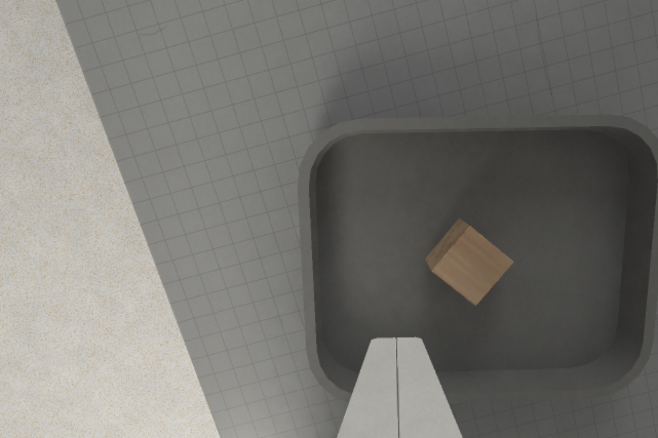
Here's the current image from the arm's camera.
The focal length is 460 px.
Prompt: hmm, the tray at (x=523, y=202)... left of my hand or right?
Response: Right

Prompt: does the cube fall within 5 centimetres of gripper tips
Return a boolean.
Response: False

Prompt: Lining up with the spot at (x=632, y=359) — what's the left/right and up/down move for the gripper?
Response: Right by 12.8 centimetres / down by 8.3 centimetres

Prompt: What lateral correction lines the TCP up with the spot at (x=516, y=211)?
Response: Right by 6.8 centimetres

Prompt: How far would my fingertips travel in a straight line to get to the spot at (x=346, y=323)?
Response: 14.3 centimetres

